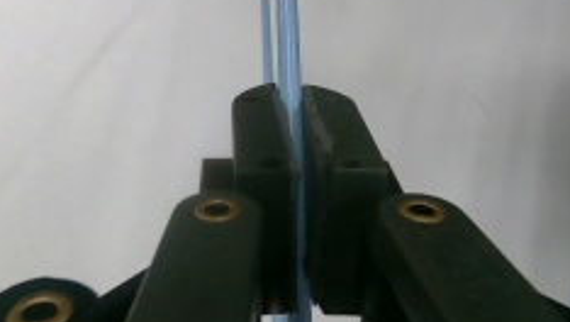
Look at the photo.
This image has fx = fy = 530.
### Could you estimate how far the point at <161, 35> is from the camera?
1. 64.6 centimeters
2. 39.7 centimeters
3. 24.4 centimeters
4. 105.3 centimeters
2

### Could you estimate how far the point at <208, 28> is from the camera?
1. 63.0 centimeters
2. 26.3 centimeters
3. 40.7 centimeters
3

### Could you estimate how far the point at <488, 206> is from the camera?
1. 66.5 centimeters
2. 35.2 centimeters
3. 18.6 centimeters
2

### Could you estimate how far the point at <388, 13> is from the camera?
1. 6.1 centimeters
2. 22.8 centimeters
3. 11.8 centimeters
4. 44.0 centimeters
4

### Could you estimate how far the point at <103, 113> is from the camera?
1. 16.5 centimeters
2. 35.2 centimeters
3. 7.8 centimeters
2

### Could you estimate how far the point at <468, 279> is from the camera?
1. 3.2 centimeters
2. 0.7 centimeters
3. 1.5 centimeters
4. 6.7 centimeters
4

